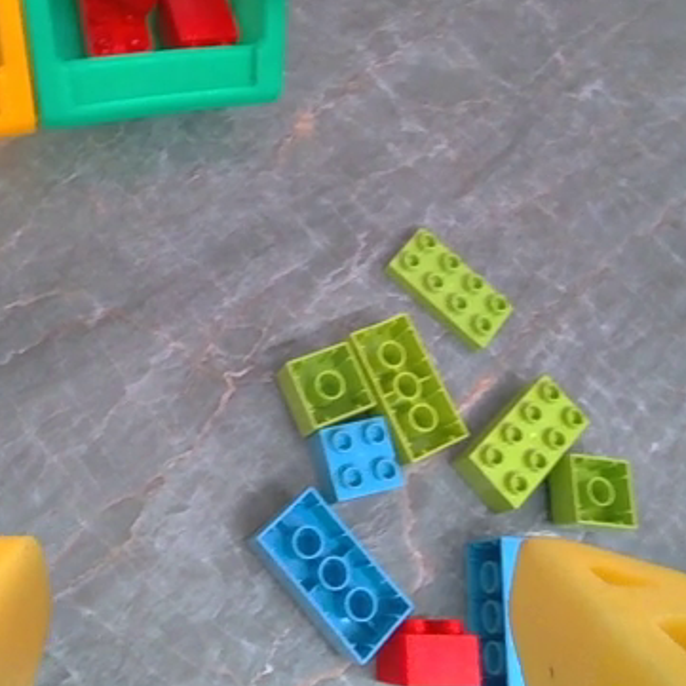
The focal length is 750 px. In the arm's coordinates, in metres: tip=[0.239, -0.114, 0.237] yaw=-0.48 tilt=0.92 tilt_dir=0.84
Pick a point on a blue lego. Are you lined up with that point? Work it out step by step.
Blue lego: pixel (491, 557)
Going straight down, the gripper lands at: (114, 614)
Gap right in the picture ≈ 0.161 m
Gap up in the picture ≈ 0.022 m
Picture right, in the arm's axes = (cos(yaw), sin(yaw)) = (cos(-0.48), sin(-0.48)) = (0.887, -0.462)
Picture up, in the arm's axes = (-sin(yaw), cos(yaw)) = (0.462, 0.887)
Move = gap right × picture right + gap up × picture up = 0.161 × (0.887, -0.462) + 0.022 × (0.462, 0.887) = (0.153, -0.055) m
Goal = tip + move = (0.239, -0.114) + (0.153, -0.055) = (0.392, -0.169) m
Distance to move = √(0.153² + (-0.055)²) = 0.163 m
Lined up (within 0.02 m)? 0.163 ≥ 0.02, so no
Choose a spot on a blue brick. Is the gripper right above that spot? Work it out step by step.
Blue brick: pixel (318, 559)
Going straight down, the gripper lands at: (114, 614)
Gap right in the picture ≈ 0.080 m
Gap up in the picture ≈ 0.020 m
Picture right, in the arm's axes = (cos(yaw), sin(yaw)) = (cos(-0.48), sin(-0.48)) = (0.887, -0.462)
Picture up, in the arm's axes = (-sin(yaw), cos(yaw)) = (0.462, 0.887)
Move = gap right × picture right + gap up × picture up = 0.080 × (0.887, -0.462) + 0.020 × (0.462, 0.887) = (0.080, -0.019) m
Goal = tip + move = (0.239, -0.114) + (0.080, -0.019) = (0.319, -0.133) m
Distance to move = √(0.080² + (-0.019)²) = 0.082 m
Lined up (within 0.02 m)? 0.082 ≥ 0.02, so no
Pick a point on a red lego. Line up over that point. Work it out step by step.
Red lego: pixel (432, 652)
Going straight down, the gripper lands at: (114, 614)
Gap right in the picture ≈ 0.121 m
Gap up in the picture ≈ -0.015 m
Picture right, in the arm's axes = (cos(yaw), sin(yaw)) = (cos(-0.48), sin(-0.48)) = (0.887, -0.462)
Picture up, in the arm's axes = (-sin(yaw), cos(yaw)) = (0.462, 0.887)
Move = gap right × picture right + gap up × picture up = 0.121 × (0.887, -0.462) + (-0.015) × (0.462, 0.887) = (0.100, -0.069) m
Goal = tip + move = (0.239, -0.114) + (0.100, -0.069) = (0.339, -0.183) m
Distance to move = √(0.100² + (-0.069)²) = 0.121 m
Lined up to begin with (within 0.02 m)? 0.121 ≥ 0.02, so no
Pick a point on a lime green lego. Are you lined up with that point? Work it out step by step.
Lime green lego: pixel (426, 268)
Going straight down, the gripper lands at: (114, 614)
Gap right in the picture ≈ 0.146 m
Gap up in the picture ≈ 0.164 m
Picture right, in the arm's axes = (cos(yaw), sin(yaw)) = (cos(-0.48), sin(-0.48)) = (0.887, -0.462)
Picture up, in the arm's axes = (-sin(yaw), cos(yaw)) = (0.462, 0.887)
Move = gap right × picture right + gap up × picture up = 0.146 × (0.887, -0.462) + 0.164 × (0.462, 0.887) = (0.205, 0.078) m
Goal = tip + move = (0.239, -0.114) + (0.205, 0.078) = (0.444, -0.036) m
Distance to move = √(0.205² + 0.078²) = 0.219 m
Lined up (within 0.02 m)? 0.219 ≥ 0.02, so no
